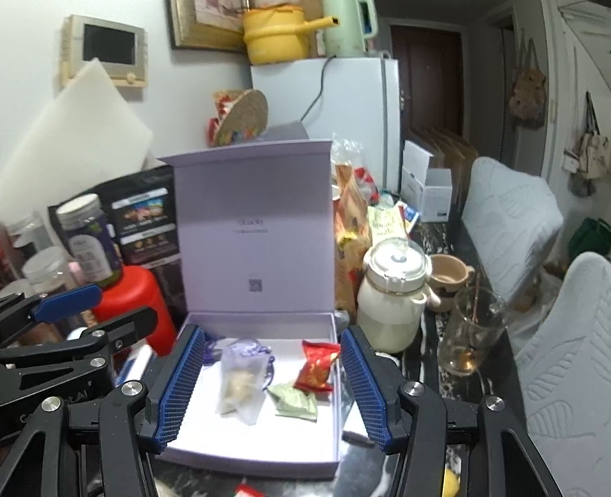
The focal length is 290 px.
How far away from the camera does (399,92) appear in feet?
2.743

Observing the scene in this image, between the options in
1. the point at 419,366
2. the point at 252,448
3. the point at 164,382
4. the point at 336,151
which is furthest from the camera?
the point at 336,151

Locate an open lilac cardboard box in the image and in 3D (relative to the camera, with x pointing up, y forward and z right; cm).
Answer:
(231,451), at (-24.4, 28.2, -8.2)

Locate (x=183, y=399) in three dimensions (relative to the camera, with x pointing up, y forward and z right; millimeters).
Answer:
(-48, 79, -38)

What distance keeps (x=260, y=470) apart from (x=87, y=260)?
1.045 feet

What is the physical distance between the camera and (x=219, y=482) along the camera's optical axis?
0.809ft

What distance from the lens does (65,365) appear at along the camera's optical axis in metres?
0.082

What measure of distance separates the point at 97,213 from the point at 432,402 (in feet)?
1.210

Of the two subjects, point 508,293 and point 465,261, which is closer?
point 508,293

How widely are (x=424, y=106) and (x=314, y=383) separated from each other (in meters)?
3.821

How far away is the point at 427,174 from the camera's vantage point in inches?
27.87

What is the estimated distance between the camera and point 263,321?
42.3 centimetres

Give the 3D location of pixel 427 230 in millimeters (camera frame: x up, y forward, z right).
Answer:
(47, 730, 325)

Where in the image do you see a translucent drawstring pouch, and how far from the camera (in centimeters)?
(241, 379), 33.3 centimeters

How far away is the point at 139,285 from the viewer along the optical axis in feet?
1.087

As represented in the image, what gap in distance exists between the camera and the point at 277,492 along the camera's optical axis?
9.44 inches

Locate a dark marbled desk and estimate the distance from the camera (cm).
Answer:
(487, 377), 35.0 cm

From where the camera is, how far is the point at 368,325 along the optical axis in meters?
0.392

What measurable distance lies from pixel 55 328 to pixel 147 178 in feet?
0.810

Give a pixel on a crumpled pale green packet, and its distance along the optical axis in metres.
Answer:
(294, 406), 0.321 metres

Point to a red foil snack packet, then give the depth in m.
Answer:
[317, 365], 0.336 m

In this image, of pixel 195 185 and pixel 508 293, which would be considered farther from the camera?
pixel 508 293
